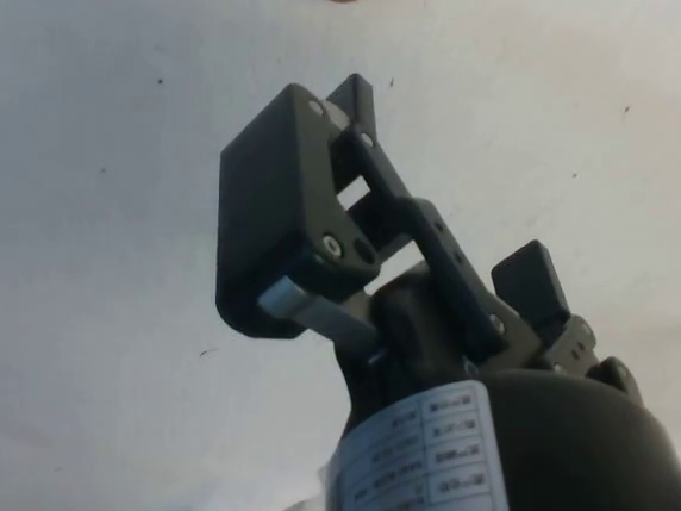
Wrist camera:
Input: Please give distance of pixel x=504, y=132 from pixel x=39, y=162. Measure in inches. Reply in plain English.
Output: 10 inches or so.
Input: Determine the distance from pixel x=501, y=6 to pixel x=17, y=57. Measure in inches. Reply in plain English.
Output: Close to 9 inches.
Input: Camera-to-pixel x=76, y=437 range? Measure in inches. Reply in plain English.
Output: Maybe 23 inches.
